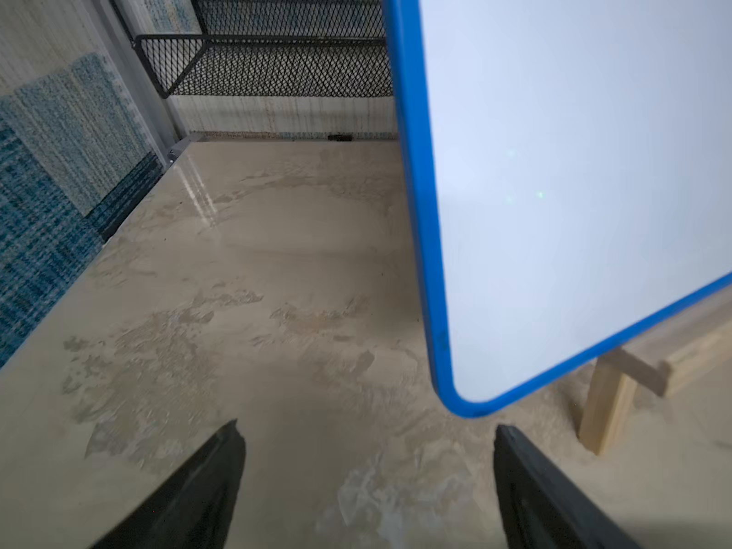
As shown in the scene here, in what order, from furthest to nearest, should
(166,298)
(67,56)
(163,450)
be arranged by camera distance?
(67,56) → (166,298) → (163,450)

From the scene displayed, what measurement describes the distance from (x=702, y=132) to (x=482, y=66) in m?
0.088

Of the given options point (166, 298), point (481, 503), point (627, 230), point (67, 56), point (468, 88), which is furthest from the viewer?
point (67, 56)

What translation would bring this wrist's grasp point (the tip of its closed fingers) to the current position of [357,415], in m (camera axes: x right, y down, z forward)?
(-0.007, 0.029, 0.086)

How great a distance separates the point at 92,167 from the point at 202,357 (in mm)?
252

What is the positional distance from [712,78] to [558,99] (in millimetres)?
62

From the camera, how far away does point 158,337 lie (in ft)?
0.741

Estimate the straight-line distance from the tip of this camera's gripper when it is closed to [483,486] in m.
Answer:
0.098

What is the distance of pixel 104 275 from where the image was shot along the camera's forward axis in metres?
0.273

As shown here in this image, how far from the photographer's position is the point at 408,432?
17.4 cm

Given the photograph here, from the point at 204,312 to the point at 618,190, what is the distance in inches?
9.91

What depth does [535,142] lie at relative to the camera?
0.251 feet

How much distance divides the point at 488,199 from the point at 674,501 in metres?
0.182

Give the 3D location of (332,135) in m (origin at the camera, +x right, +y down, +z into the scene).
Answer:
(-0.044, -0.176, 0.412)

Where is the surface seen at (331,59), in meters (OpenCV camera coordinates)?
(-0.036, -0.212, 0.320)

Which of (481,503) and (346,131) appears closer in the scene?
(481,503)

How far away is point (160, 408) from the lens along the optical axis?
193mm

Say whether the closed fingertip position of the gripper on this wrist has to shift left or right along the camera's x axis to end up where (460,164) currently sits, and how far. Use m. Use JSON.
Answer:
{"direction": "right", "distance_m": 0.020}

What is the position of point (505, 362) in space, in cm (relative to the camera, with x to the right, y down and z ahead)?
(4.5, 2.6, 9.8)

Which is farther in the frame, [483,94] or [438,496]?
[438,496]

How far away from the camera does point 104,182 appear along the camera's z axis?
0.328 metres

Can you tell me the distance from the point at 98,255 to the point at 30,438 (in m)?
0.158

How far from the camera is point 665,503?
0.481 feet

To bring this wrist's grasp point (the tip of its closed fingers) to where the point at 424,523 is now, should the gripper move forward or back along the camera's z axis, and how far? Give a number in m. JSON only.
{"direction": "forward", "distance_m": 0.052}

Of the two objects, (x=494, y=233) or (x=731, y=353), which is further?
(x=731, y=353)

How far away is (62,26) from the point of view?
30.1 cm

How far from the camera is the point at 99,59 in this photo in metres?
0.334
